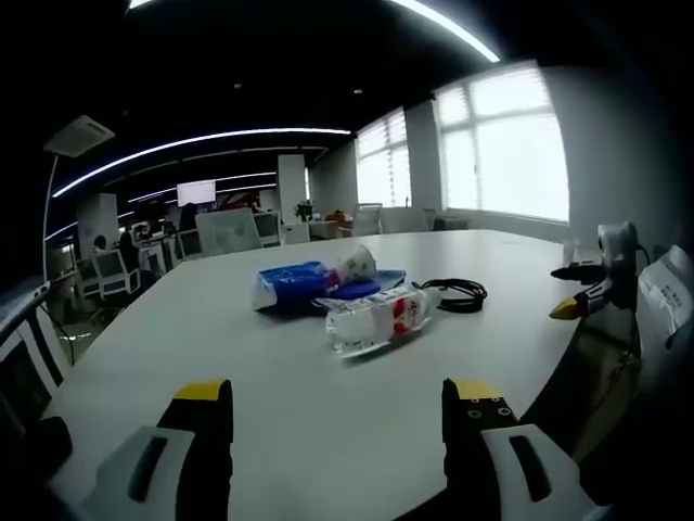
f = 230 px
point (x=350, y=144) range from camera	4.8 m
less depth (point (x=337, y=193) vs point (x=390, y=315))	point (x=390, y=315)
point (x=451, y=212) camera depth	2.7 m
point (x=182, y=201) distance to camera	2.7 m
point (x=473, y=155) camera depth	2.1 m
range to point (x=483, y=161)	2.0 m
